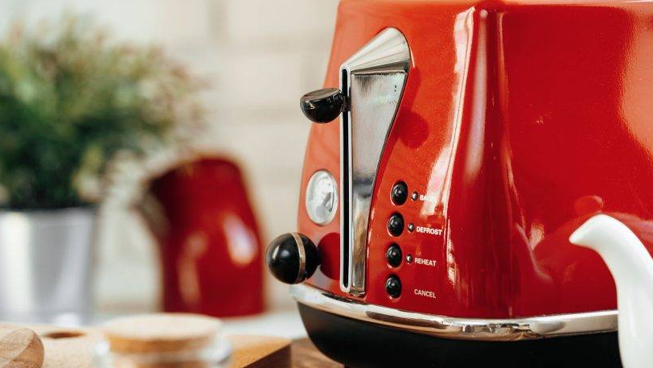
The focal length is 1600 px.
Of the red ceramic jug at x=206, y=240 and the black toaster base at x=471, y=360, nearest the camera position is the black toaster base.
Taking its longest dimension, the chrome toaster lever at x=367, y=139 measures about 0.13 metres.
Checking the white plant pot at x=39, y=265 against the chrome trim strip at x=457, y=324, the farther from the camera turns out to be the white plant pot.
